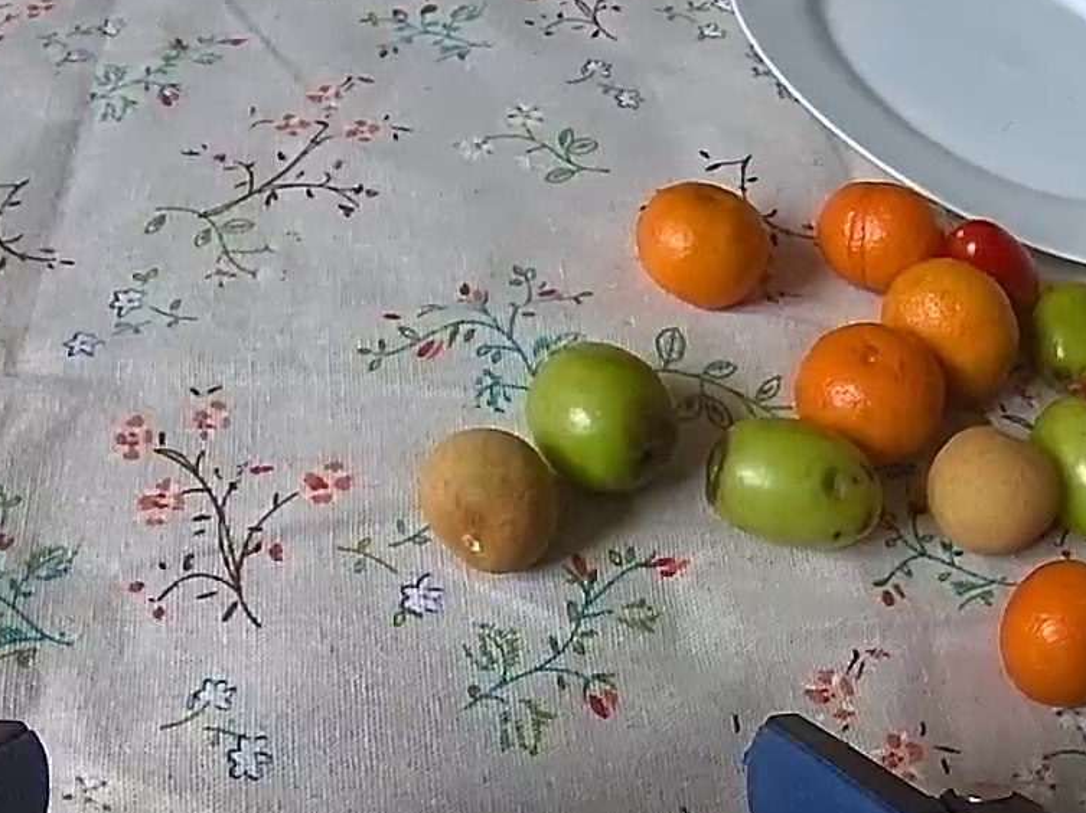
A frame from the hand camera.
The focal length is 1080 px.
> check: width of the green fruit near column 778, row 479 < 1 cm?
No
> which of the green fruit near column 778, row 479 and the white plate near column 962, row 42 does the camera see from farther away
The white plate
